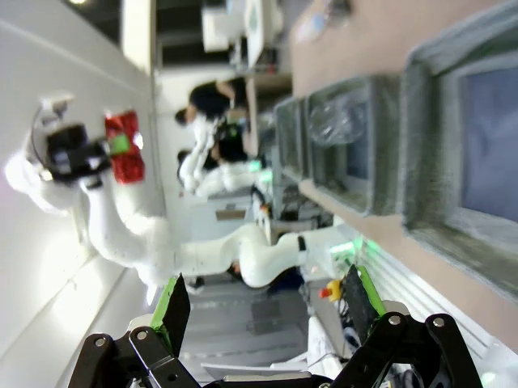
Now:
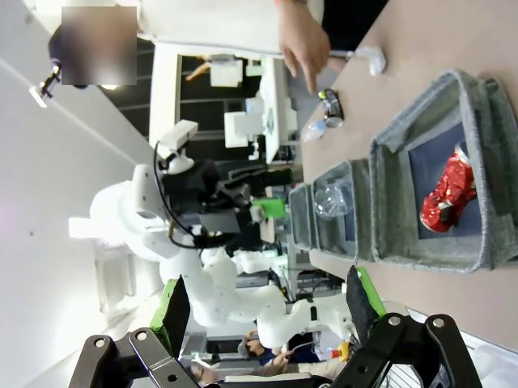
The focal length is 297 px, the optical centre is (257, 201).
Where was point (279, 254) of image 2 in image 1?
[263, 166]
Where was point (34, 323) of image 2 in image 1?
[13, 269]
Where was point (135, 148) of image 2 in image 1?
[108, 61]
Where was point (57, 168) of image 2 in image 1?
[21, 97]
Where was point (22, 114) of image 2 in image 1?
out of view
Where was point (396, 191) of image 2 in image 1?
[435, 130]
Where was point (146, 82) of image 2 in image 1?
out of view
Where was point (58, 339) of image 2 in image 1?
[41, 280]
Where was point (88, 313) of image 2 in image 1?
[69, 244]
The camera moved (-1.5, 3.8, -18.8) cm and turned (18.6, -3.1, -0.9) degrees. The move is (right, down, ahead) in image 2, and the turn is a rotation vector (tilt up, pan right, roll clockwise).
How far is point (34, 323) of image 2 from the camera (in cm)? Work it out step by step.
In image 1: (13, 269)
Lens distortion: too large to triangulate
Estimated depth ≈ 152.6 cm
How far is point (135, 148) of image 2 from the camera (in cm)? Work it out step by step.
In image 1: (108, 61)
Lens distortion: too large to triangulate
Estimated depth ≈ 410.2 cm
